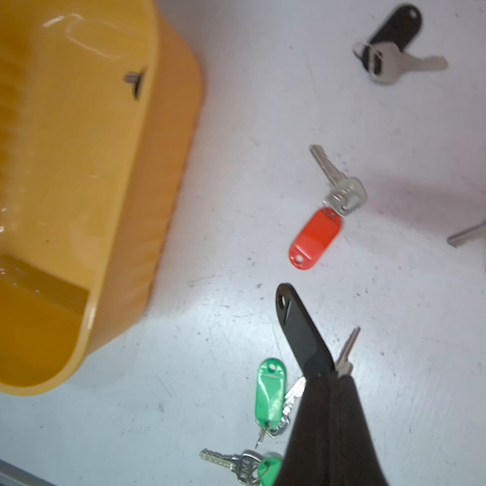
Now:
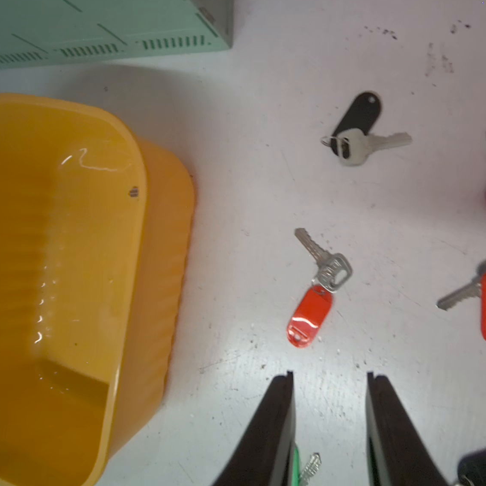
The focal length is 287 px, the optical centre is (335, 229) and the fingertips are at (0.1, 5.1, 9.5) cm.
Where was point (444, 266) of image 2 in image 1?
[460, 203]
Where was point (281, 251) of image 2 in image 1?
[293, 167]
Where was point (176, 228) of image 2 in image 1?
[180, 123]
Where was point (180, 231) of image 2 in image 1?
[184, 127]
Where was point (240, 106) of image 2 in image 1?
out of view
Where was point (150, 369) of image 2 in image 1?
[136, 272]
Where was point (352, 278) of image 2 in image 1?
[365, 204]
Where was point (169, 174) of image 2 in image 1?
[179, 62]
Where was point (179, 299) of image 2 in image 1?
[173, 206]
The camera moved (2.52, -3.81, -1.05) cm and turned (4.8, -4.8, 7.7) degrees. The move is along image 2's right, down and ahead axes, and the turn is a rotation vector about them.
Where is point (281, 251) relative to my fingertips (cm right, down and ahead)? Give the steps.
Match in image 1: (293, 167)
Lens distortion: small, but non-square pixels can throw off triangulation
Depth ≈ 22.9 cm
Right of the camera ≈ -4.3 cm
Down from the camera ≈ 1.6 cm
From the fingertips = (right, down, depth) - fingertips = (-4.3, 1.6, 22.9) - (0.1, 5.1, 9.5) = (-4.4, -3.5, 13.4) cm
Would the fingertips close on that exact spot? no
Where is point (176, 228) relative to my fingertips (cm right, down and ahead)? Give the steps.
Match in image 1: (180, 123)
Lens distortion: small, but non-square pixels can throw off triangulation
Depth ≈ 22.3 cm
Right of the camera = (x - centre x) × depth / focal length = (176 - 335) × 22.3 / 287 = -12.4 cm
Down from the camera = (y - centre y) × depth / focal length = (228 - 229) × 22.3 / 287 = -0.1 cm
From the fingertips = (right, down, depth) - fingertips = (-12.4, -0.1, 22.3) - (0.1, 5.1, 9.5) = (-12.5, -5.2, 12.8) cm
Would the fingertips close on that exact spot? no
